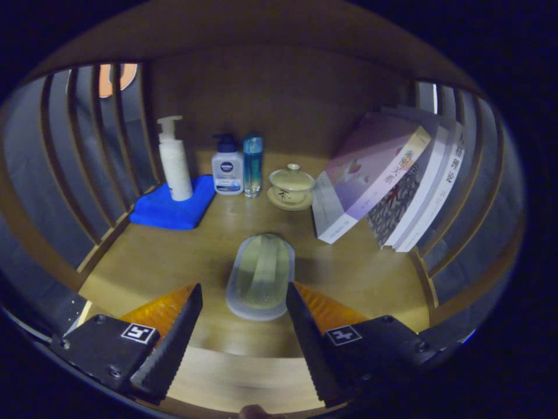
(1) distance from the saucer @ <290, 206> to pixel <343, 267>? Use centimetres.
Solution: about 14.8 centimeters
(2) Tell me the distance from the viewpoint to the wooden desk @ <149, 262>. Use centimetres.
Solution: about 20.5 centimeters
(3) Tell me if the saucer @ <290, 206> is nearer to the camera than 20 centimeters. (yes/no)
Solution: no
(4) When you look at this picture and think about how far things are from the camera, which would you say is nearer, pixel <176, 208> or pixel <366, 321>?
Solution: pixel <366, 321>
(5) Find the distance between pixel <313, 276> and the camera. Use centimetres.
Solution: about 22.4 centimeters
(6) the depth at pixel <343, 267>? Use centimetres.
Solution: about 23.7 centimeters
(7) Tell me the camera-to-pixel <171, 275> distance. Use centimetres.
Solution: about 19.6 centimeters
